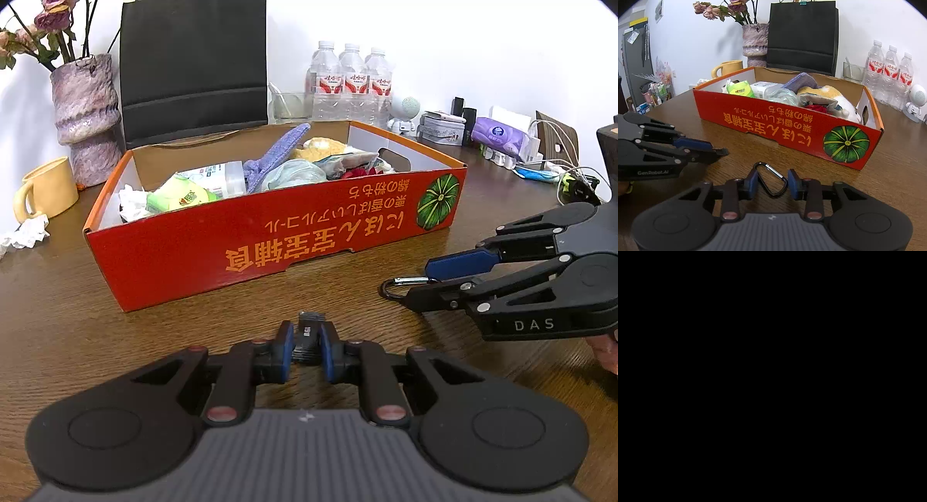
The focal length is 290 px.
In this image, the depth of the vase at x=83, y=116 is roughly 33.1 cm.
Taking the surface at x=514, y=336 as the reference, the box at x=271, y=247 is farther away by 9.3 cm.
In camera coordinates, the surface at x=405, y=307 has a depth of 19.8 cm.
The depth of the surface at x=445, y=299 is 16.3 cm.
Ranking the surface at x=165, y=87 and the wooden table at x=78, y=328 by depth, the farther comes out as the surface at x=165, y=87.
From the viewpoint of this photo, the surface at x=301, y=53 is 51.2 cm away.
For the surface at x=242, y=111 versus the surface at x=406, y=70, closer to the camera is the surface at x=242, y=111.
